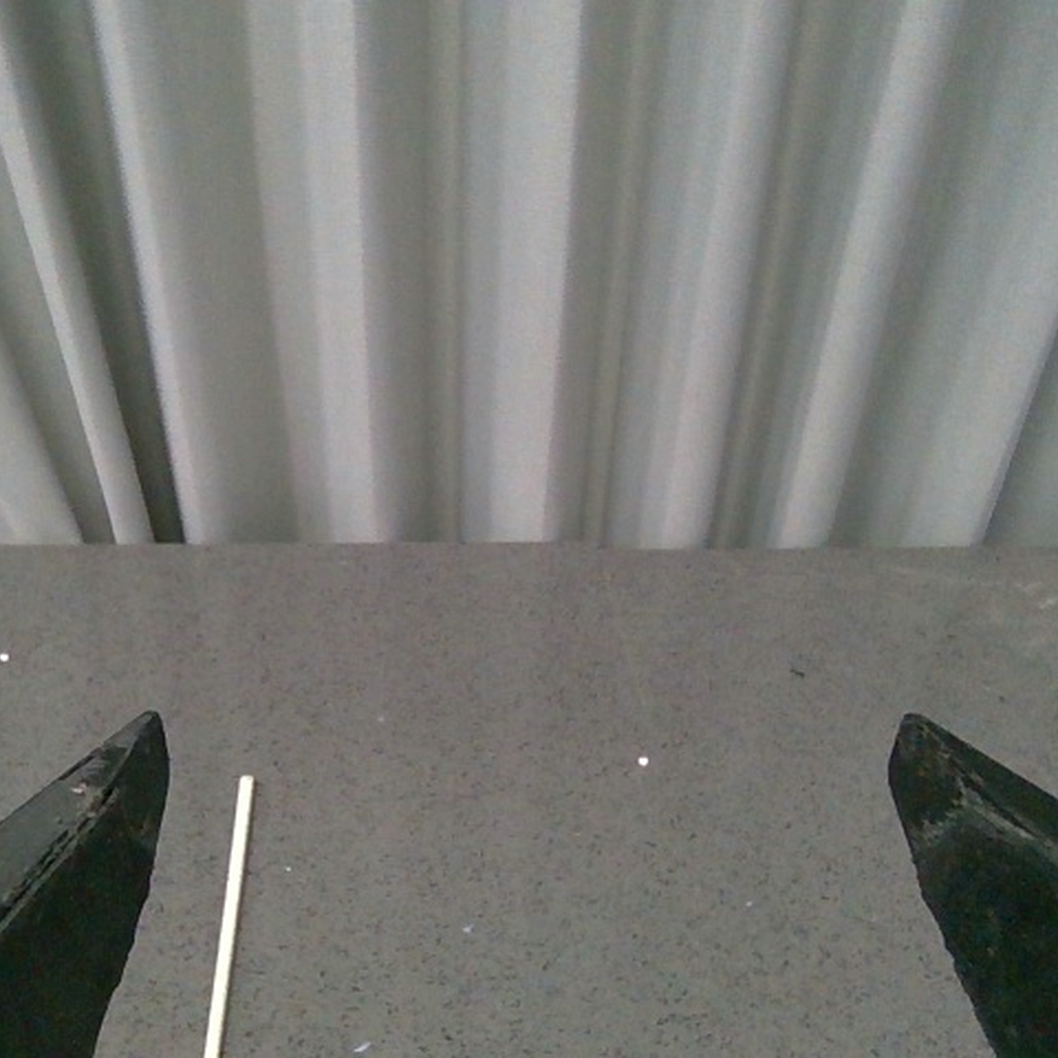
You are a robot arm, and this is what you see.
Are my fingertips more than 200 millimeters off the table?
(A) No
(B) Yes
(B) Yes

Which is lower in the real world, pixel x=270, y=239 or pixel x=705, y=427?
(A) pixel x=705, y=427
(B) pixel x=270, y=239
(A) pixel x=705, y=427

